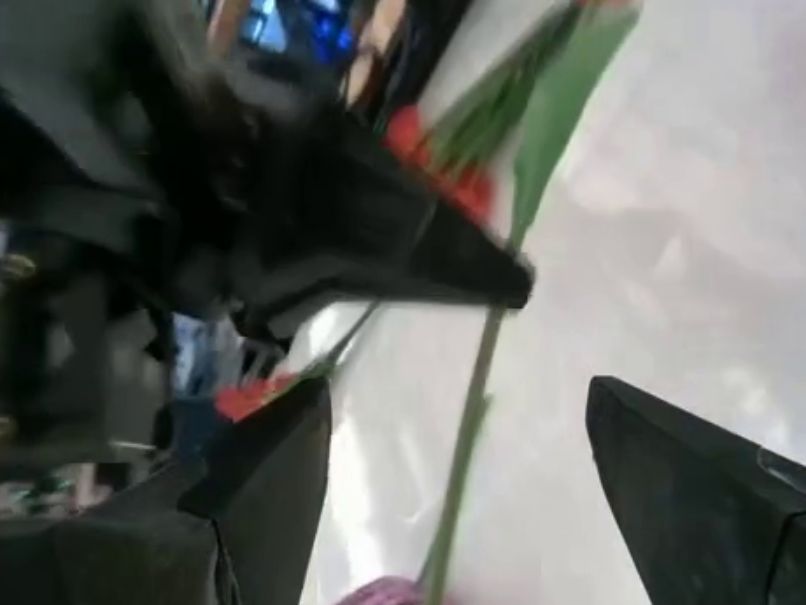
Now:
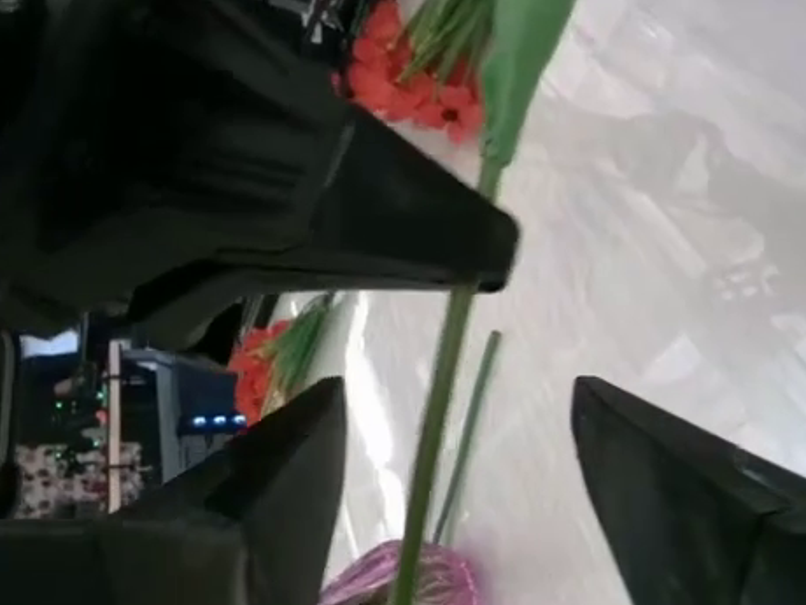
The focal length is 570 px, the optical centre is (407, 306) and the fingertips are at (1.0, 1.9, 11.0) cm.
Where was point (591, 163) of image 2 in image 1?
[585, 248]
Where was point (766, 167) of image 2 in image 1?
[729, 252]
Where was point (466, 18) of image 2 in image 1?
[480, 131]
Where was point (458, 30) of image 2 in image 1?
[472, 140]
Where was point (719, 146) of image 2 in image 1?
[692, 235]
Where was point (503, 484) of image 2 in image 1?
[489, 539]
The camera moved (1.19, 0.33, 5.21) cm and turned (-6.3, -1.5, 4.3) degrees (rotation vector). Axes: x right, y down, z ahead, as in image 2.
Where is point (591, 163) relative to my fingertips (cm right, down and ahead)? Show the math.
In image 1: (585, 248)
Lens distortion: small
With the camera's turn undone = (585, 248) rotated by (6.3, 1.5, -4.3) degrees = (598, 169)
Parallax in x = 598 − 591 = 7 px, too small to triangulate
Depth ≈ 22.9 cm
Right of the camera = (x − centre x) × depth ÷ focal length = (591 − 407) × 22.9 ÷ 570 = 7.4 cm
Down from the camera = (y − centre y) × depth ÷ focal length = (163 − 306) × 22.9 ÷ 570 = -5.7 cm
Offset = (right, down, depth) − fingertips = (7.4, -5.7, 22.9) − (1.0, 1.9, 11.0) = (6.4, -7.6, 11.9) cm
Between the fingers? no
